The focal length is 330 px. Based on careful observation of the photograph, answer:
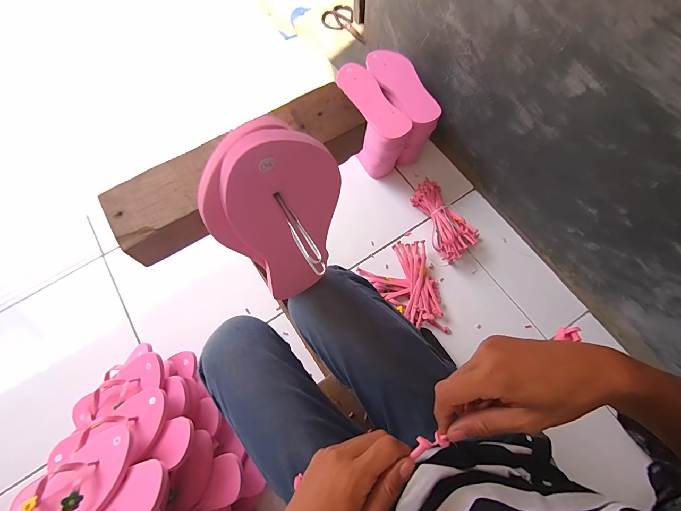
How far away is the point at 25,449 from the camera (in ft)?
2.590

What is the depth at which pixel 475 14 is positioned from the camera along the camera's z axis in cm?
62.3

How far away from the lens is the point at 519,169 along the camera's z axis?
72.4 centimetres

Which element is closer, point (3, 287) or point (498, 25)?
point (498, 25)

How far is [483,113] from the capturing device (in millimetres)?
726

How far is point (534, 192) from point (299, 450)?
686 mm

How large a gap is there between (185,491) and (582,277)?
2.879ft

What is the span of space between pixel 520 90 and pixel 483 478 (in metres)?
0.653

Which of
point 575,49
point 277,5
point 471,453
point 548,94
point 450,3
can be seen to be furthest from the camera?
point 277,5

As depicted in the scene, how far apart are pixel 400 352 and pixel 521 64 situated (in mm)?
568

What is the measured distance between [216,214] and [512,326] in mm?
726

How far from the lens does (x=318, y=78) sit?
101.1cm

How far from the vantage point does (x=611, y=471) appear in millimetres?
663

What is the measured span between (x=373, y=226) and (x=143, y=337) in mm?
654

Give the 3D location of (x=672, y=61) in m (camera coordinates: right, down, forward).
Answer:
(0.426, -0.248, 0.419)

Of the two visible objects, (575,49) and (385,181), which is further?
(385,181)

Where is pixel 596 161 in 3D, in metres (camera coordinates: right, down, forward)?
(0.446, -0.163, 0.569)

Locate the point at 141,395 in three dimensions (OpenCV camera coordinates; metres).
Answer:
(-0.344, 0.243, 0.564)

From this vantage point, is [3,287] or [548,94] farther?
[3,287]

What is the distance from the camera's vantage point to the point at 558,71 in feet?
1.811

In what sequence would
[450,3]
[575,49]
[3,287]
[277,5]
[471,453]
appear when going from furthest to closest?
[277,5], [3,287], [450,3], [575,49], [471,453]

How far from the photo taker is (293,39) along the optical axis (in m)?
1.083

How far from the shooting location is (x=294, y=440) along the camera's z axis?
406mm
